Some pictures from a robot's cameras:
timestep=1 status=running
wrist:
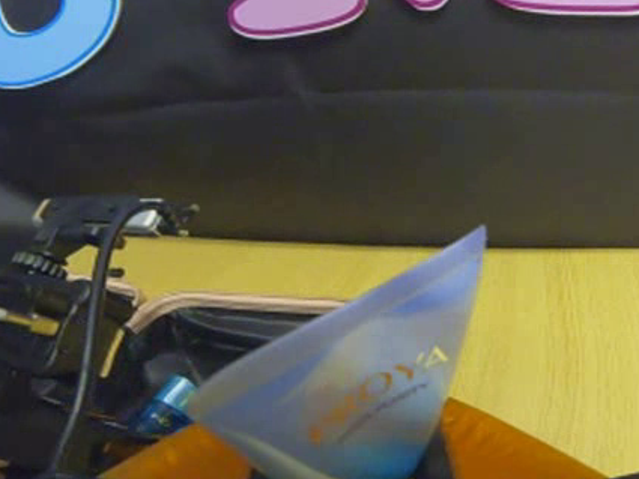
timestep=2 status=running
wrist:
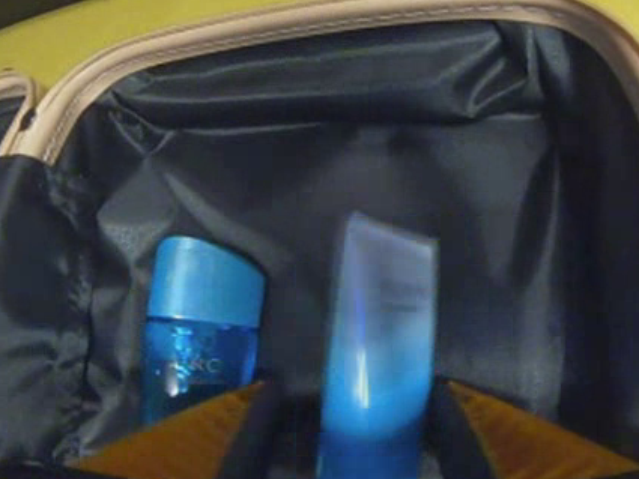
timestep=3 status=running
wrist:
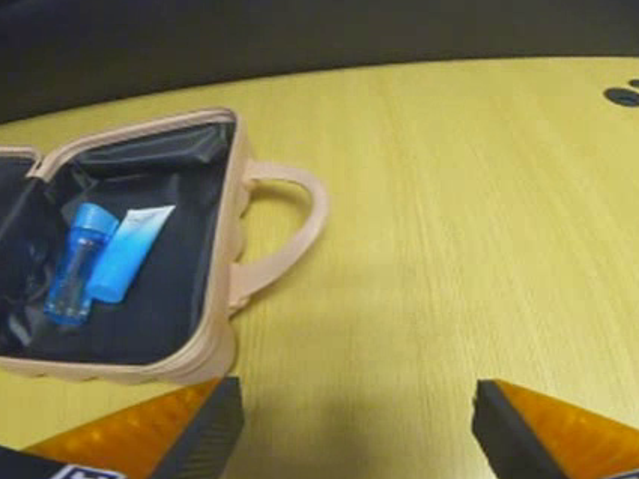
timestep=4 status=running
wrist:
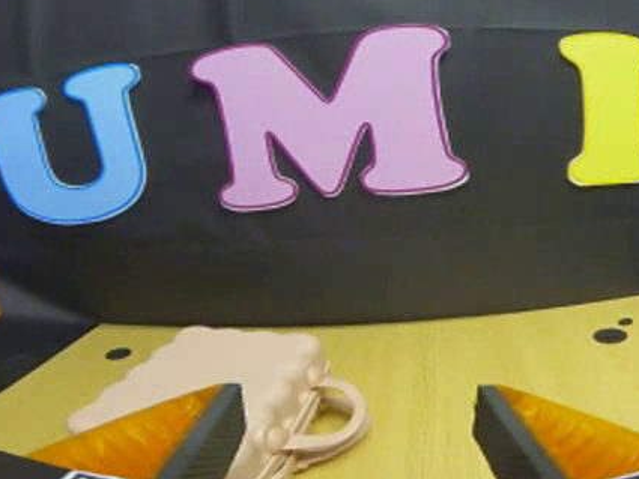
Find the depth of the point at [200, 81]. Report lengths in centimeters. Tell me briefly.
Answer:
Approximately 54.5 cm.
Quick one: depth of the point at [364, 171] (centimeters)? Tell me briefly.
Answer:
Its depth is about 58.3 cm.
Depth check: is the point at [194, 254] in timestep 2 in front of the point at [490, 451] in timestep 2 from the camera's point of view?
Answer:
No
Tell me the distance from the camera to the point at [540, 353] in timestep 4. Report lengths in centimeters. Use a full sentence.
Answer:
The camera is 54.7 cm from the point at [540, 353] in timestep 4.
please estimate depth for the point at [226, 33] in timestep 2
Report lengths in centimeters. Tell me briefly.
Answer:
Maybe 16.9 cm.
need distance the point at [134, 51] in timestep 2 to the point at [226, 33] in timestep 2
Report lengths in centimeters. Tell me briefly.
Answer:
Close to 4.5 cm.
